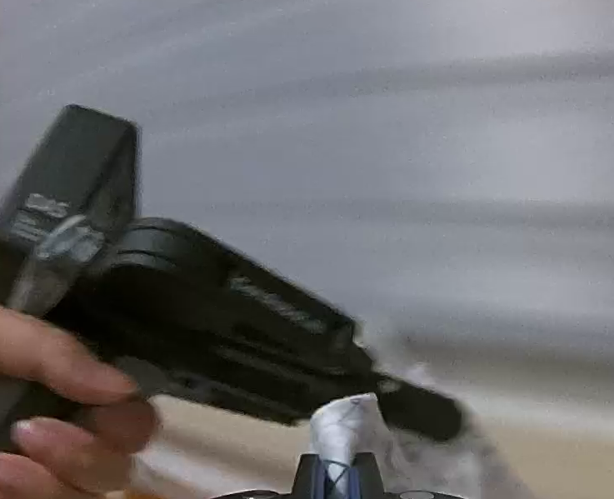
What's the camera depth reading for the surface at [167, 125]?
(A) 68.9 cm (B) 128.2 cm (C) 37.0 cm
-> A
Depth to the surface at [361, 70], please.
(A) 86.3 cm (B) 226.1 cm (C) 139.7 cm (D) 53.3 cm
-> D
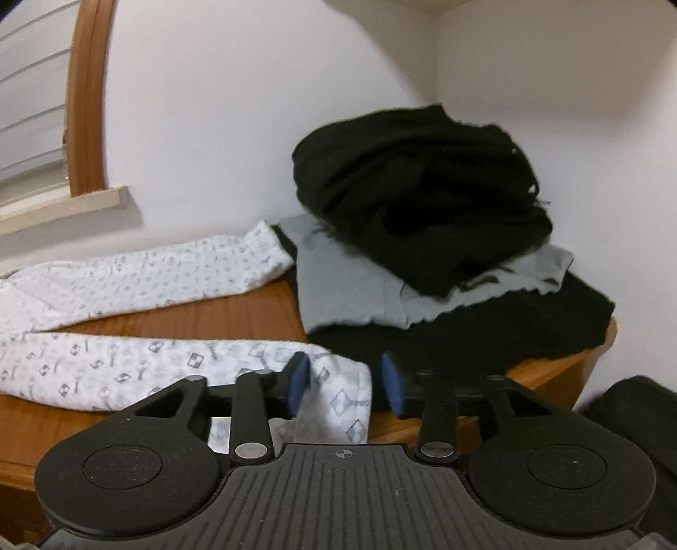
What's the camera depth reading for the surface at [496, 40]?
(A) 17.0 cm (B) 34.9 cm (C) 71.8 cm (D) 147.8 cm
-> B
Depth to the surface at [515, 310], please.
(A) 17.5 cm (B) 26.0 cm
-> B
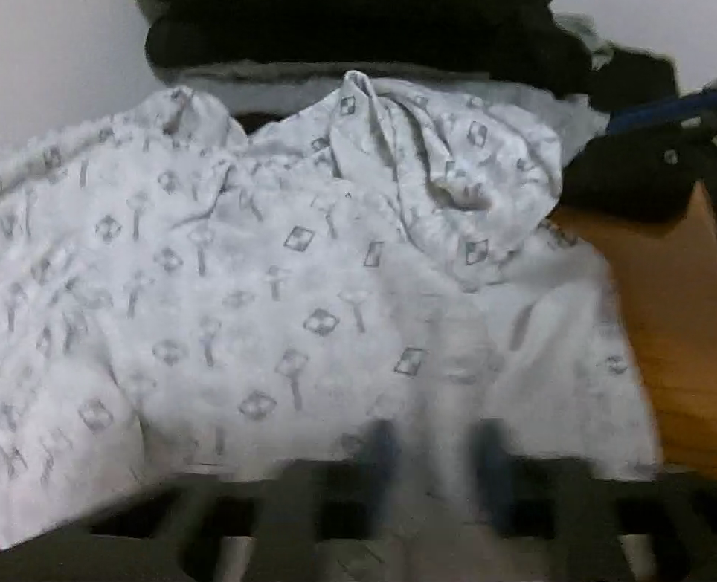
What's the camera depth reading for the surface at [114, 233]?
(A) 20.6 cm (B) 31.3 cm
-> A
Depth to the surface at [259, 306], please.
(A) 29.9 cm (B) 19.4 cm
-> B
